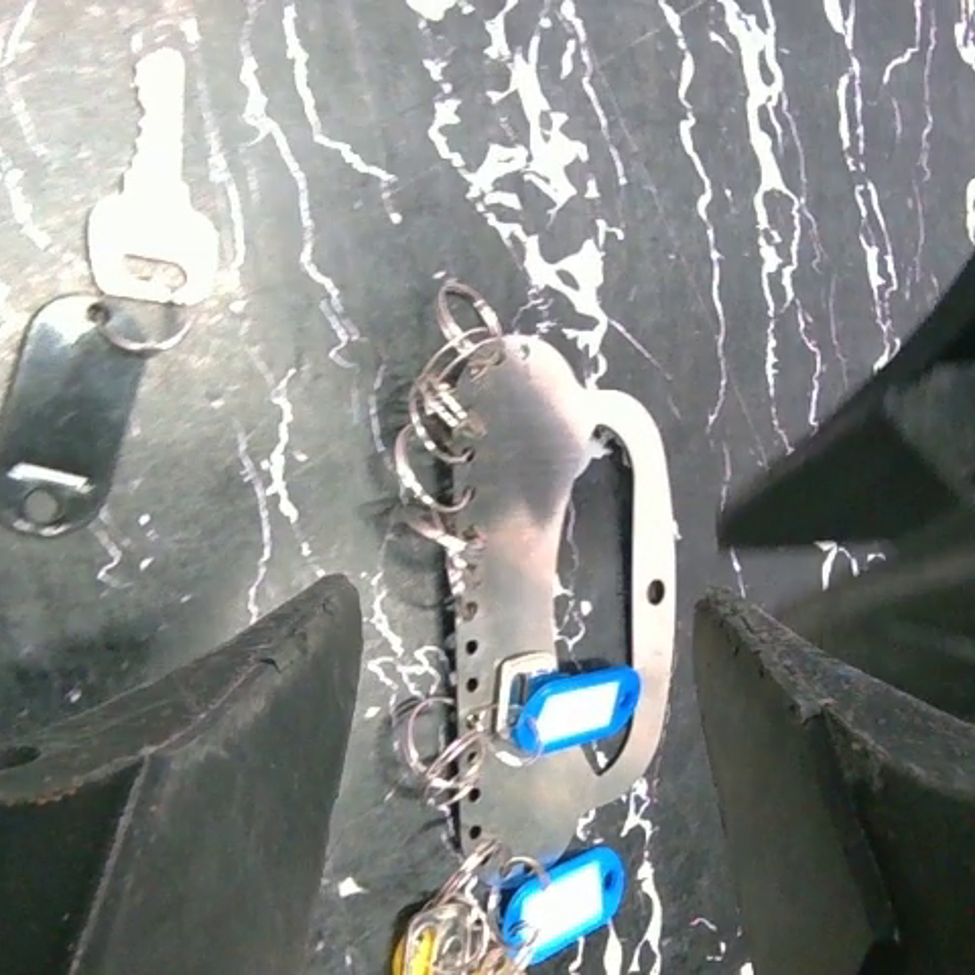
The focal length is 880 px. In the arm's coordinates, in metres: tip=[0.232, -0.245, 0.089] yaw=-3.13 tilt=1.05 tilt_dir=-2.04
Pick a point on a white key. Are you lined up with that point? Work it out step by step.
White key: at (149, 228)
Going straight down, the gripper lands at: (326, 571)
Gap right in the image ≈ -0.041 m
Gap up in the image ≈ 0.073 m
Image right, in the arm's axes = (cos(yaw), sin(yaw)) = (cos(-3.13), sin(-3.13)) = (-1.000, -0.012)
Image up, in the arm's axes = (-sin(yaw), cos(yaw)) = (0.012, -1.000)
Move = gap right × image right + gap up × image up = -0.041 × (-1.000, -0.012) + 0.073 × (0.012, -1.000) = (0.042, -0.073) m
Goal = tip + move = (0.232, -0.245) + (0.042, -0.073) = (0.274, -0.318) m
Length of the move = √(0.042² + (-0.073)²) = 0.084 m
Lined up (within 0.02 m)? 0.084 ≥ 0.02, so no
